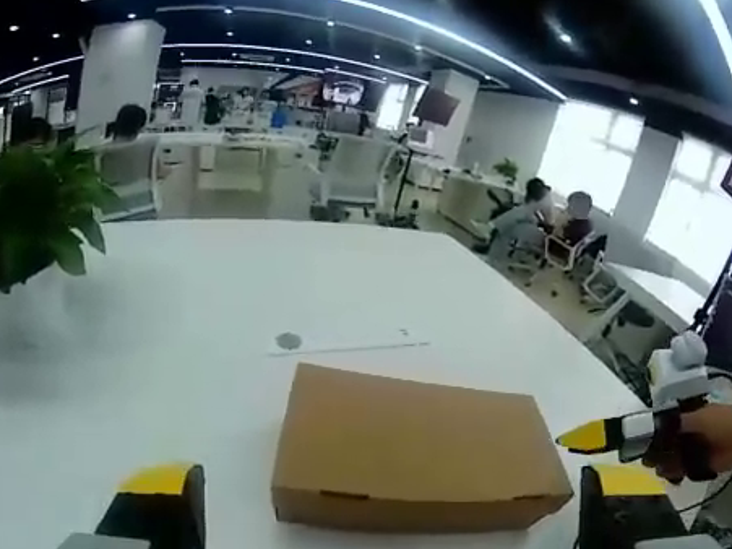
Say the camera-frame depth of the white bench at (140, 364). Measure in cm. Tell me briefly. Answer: Depth: 41 cm.
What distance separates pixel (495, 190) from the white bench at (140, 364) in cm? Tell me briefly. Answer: Approximately 408 cm.
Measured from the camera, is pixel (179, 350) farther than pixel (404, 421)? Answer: yes
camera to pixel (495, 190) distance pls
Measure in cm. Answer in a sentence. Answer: I'd say 384 cm.
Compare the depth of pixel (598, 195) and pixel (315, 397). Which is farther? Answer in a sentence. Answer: Pixel (598, 195) sits farther back.
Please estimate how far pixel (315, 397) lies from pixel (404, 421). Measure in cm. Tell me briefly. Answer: roughly 9 cm
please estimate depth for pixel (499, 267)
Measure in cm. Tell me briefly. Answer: 352 cm from the camera.
